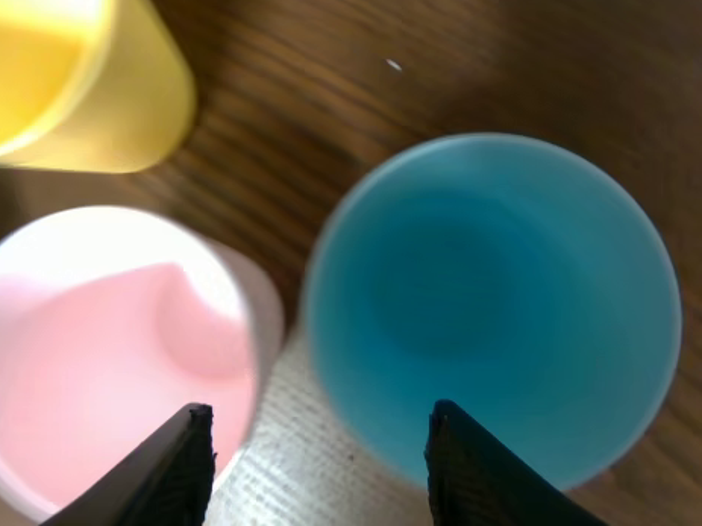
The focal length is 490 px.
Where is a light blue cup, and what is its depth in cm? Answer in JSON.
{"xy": [492, 288], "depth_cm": 17.9}
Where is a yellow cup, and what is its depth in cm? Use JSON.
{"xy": [20, 73], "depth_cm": 16.4}
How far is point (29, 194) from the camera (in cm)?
20.8
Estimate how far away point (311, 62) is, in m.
0.19
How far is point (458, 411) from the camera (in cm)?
8.6
